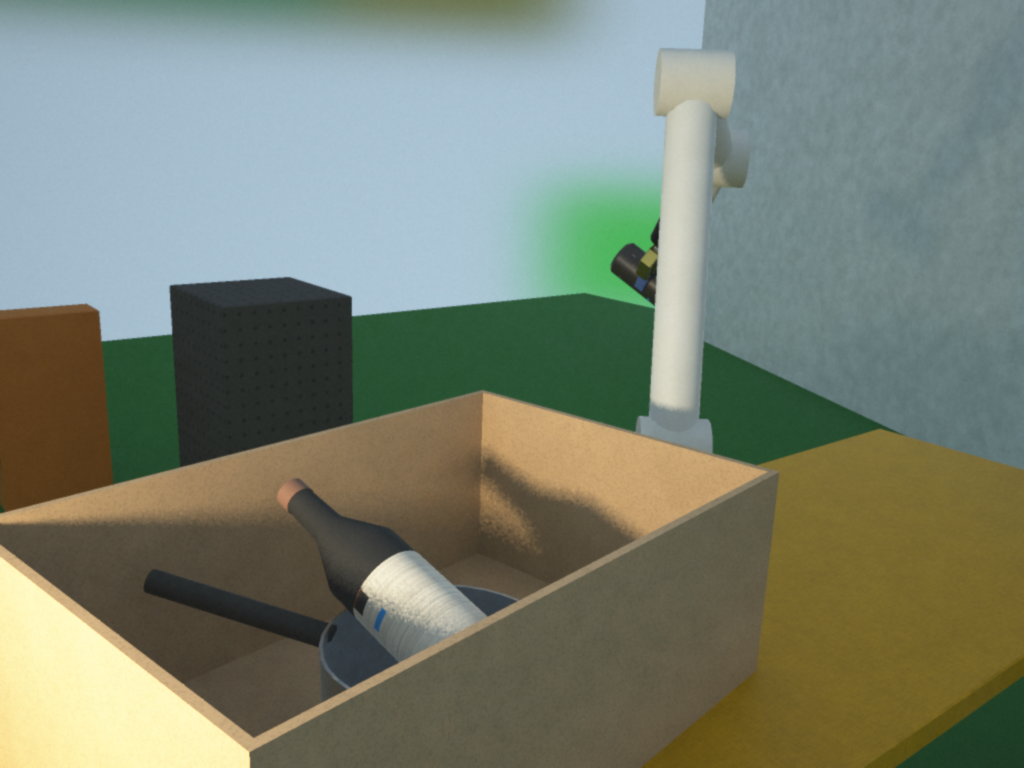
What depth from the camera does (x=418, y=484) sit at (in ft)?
3.618

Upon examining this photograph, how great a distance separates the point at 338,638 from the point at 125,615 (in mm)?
201

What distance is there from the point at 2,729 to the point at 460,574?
0.534 m

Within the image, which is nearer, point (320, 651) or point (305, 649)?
point (320, 651)

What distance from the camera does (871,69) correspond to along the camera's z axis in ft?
13.138

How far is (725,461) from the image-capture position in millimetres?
944

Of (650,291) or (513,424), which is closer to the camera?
(513,424)

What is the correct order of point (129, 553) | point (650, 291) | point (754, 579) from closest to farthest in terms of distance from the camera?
point (129, 553)
point (754, 579)
point (650, 291)

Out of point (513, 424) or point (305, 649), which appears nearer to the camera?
point (305, 649)

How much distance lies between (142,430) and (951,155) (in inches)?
129.28

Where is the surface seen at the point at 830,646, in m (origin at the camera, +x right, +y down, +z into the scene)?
(0.350, 0.288, 1.024)

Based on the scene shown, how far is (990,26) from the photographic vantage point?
3361 millimetres

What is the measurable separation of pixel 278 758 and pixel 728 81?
0.955 metres

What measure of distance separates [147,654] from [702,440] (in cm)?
69.0

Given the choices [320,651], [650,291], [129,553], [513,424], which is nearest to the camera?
[320,651]

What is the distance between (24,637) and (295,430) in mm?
2184

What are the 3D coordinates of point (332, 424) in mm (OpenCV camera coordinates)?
(-561, 127, 2913)

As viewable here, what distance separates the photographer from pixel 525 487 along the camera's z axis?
1137 millimetres

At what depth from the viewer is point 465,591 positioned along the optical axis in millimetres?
877

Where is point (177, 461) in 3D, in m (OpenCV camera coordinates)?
(-1.178, 0.273, 3.281)

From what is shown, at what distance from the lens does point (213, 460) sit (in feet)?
2.920

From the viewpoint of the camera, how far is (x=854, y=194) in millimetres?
4147

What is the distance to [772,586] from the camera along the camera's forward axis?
3.798ft
